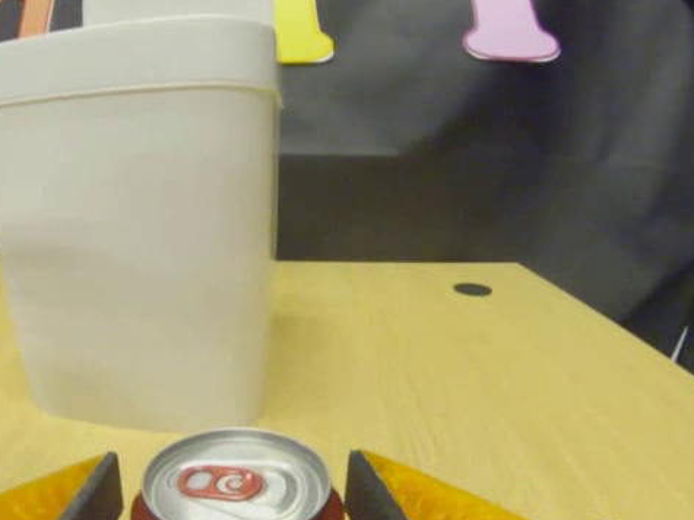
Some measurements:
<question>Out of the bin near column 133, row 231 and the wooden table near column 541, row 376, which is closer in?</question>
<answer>the bin</answer>
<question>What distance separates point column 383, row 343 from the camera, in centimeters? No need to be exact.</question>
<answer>approx. 47 cm</answer>
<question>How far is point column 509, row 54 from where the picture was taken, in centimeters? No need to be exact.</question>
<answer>approx. 65 cm</answer>
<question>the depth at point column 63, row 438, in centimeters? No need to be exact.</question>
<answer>approx. 26 cm</answer>
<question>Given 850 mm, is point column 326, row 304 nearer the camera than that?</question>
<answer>yes</answer>
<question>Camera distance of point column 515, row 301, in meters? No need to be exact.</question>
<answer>approx. 0.61 m</answer>
